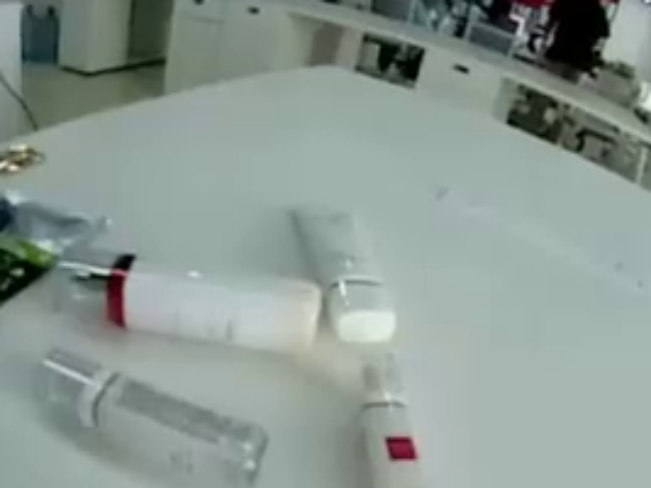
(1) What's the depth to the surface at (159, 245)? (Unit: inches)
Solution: That's 15.4 inches.
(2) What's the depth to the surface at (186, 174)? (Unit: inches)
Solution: That's 20.1 inches.
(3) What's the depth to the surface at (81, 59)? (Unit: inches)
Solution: That's 133.3 inches.
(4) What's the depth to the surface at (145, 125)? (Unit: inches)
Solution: That's 24.4 inches.
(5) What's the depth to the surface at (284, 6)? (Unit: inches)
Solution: That's 101.6 inches.
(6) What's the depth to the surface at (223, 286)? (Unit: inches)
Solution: That's 11.9 inches.
